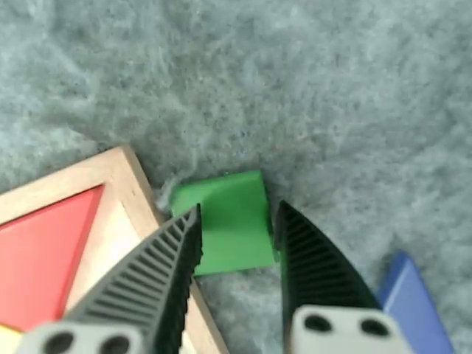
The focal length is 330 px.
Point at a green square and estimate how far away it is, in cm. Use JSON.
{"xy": [225, 221], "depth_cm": 12.1}
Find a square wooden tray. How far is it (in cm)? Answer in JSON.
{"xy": [137, 184], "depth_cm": 11.6}
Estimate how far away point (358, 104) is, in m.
0.116
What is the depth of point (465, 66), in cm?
11.0
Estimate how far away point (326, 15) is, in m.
0.109
